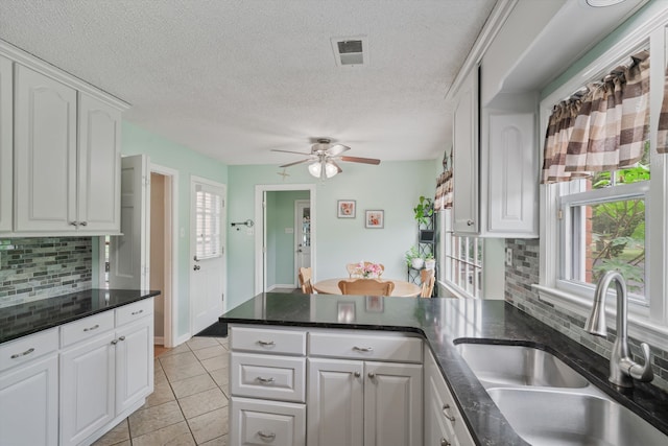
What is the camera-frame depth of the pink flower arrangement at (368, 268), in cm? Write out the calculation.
Edges: (356, 269), (384, 270)
Physical size across the view ≈ 31.2 cm
Size in pixels = √((384 - 356)² + (270 - 269)²) = 28 px
Focal length ≈ 300 px
Distance = focal length × physical size / size in pixels = 300 × 31.2 / 28 = 334.3 cm
